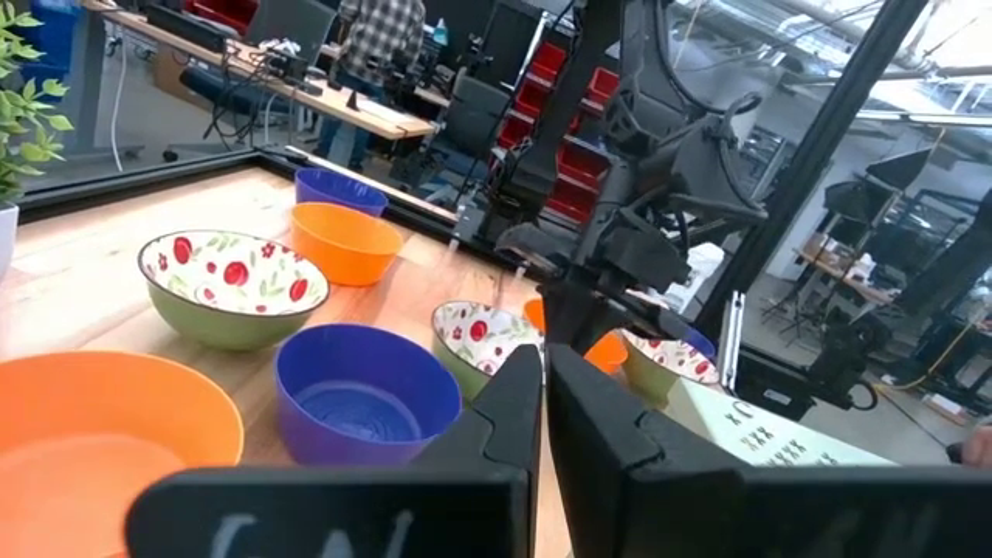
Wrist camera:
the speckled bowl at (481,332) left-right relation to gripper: left
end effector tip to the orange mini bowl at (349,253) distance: 409 mm
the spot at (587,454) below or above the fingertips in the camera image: below
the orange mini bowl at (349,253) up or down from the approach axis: down
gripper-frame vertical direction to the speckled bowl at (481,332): down
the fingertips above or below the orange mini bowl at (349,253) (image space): below
